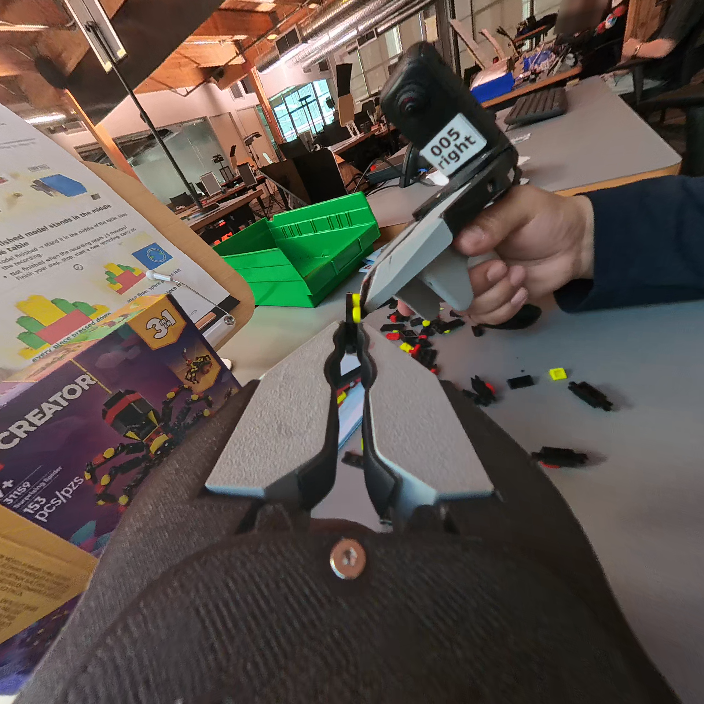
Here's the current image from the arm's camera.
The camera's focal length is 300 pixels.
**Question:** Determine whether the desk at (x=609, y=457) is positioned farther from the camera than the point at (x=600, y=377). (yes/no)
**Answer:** No

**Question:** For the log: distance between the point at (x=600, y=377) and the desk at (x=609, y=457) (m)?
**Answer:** 0.06 metres

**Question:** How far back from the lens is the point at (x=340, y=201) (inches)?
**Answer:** 21 inches

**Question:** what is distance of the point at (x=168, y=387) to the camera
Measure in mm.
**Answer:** 225 millimetres

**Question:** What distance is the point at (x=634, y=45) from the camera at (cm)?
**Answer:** 198 centimetres

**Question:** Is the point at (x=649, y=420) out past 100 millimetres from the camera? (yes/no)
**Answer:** Yes

